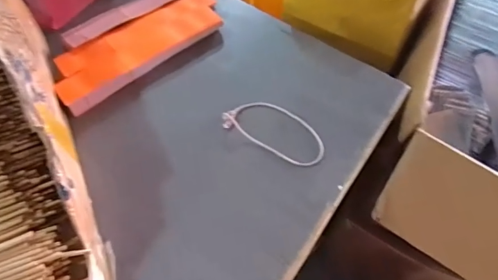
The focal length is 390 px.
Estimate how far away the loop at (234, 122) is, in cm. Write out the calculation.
Edges: (226, 111), (320, 161)
Actual size ≈ 15.2 cm
Size in pixels = √((320 - 226)² + (161 - 111)²) = 106 px
Depth = focal length · actual size / size in pixels = 390 · 15.2 / 106 = 55.9 cm
